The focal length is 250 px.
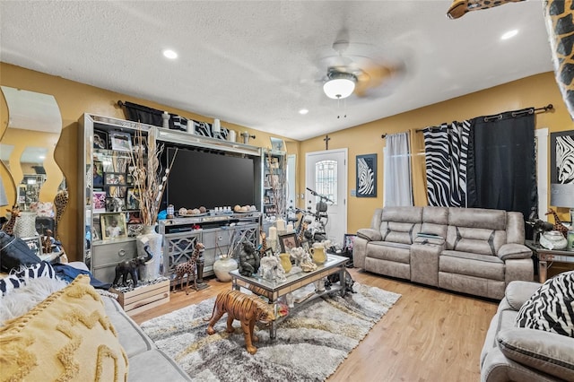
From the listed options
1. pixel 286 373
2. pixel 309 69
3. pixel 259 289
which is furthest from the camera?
pixel 309 69

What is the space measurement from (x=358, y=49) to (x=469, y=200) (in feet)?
9.13

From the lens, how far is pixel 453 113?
3.79m

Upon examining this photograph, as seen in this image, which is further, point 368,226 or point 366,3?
point 368,226

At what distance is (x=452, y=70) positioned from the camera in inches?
112

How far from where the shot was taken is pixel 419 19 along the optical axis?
6.51ft

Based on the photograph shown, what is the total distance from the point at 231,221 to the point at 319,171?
2426 mm

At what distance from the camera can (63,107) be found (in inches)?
102

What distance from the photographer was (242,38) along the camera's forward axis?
2.11m

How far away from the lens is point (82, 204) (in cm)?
261

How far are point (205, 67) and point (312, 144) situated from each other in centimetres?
338

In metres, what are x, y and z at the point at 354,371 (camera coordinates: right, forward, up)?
(0.46, 1.67, -1.23)

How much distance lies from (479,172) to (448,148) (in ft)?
1.75

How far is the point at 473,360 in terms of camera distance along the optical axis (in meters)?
1.78

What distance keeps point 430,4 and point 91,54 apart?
2.89 metres

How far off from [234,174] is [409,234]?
114 inches

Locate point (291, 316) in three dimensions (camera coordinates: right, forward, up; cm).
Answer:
(5, 233, -119)

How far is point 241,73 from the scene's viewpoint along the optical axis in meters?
2.69

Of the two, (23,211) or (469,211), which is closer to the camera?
(23,211)

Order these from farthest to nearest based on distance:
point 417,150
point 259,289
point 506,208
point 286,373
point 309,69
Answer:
point 417,150 > point 506,208 > point 309,69 > point 259,289 > point 286,373

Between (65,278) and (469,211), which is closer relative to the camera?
(65,278)

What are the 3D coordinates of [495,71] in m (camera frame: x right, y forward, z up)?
(2.51, 2.96, 1.44)

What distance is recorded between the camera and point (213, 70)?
259 cm
